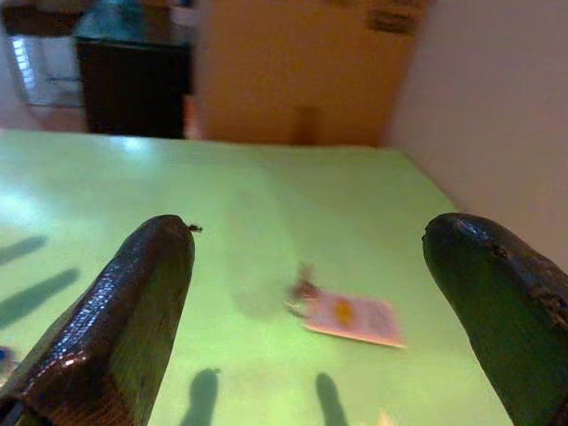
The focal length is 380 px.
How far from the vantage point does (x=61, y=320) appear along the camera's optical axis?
0.062 m

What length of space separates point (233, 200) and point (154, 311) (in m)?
0.374

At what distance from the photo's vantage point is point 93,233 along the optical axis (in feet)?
1.196

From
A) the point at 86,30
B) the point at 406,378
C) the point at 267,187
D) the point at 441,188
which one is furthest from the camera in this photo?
the point at 86,30

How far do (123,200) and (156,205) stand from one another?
3.7 cm

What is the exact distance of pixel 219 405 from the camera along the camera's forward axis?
0.815 feet

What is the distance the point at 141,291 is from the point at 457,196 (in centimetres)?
55.5

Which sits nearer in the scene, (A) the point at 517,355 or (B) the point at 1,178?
(A) the point at 517,355

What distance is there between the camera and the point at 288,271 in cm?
35.8

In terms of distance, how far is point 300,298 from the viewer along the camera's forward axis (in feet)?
1.092

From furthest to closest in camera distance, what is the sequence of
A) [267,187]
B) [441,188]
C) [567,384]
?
[441,188]
[267,187]
[567,384]

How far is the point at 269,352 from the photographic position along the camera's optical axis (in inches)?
11.26

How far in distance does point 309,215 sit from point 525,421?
14.86 inches

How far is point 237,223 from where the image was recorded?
1.343ft

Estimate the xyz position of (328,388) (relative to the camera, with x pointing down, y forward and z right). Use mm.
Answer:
(128, 269, 32)

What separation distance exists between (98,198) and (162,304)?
380 millimetres

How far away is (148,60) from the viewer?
861mm

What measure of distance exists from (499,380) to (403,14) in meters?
0.580

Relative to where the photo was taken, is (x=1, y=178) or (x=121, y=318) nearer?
(x=121, y=318)

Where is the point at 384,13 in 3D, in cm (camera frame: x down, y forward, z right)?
(-29.0, 52.7, 14.6)

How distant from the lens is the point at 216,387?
25.8 cm

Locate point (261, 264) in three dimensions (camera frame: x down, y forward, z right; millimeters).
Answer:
(50, 361, -22)

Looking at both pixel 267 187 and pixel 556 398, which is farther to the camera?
pixel 267 187
